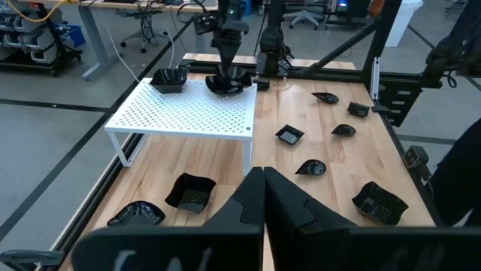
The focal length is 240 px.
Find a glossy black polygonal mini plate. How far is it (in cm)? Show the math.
Location: (189, 195)
Edges: (174, 185), (208, 200)
Apparent size = sqrt((208 - 174)**2 + (200 - 185)**2) = 37 px
Physical size ~ 8.2 cm
Distance = focal length * physical size / apparent size = 240 * 8.2 / 37 = 53.2 cm
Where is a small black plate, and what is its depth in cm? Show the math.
Location: (289, 135)
Edges: (280, 130), (298, 139)
Apparent size = sqrt((298 - 280)**2 + (139 - 130)**2) = 20 px
Physical size ~ 5.9 cm
Distance = focal length * physical size / apparent size = 240 * 5.9 / 20 = 70.8 cm
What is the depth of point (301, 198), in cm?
7.4
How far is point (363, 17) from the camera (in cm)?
380.1
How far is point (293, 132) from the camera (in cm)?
70.3
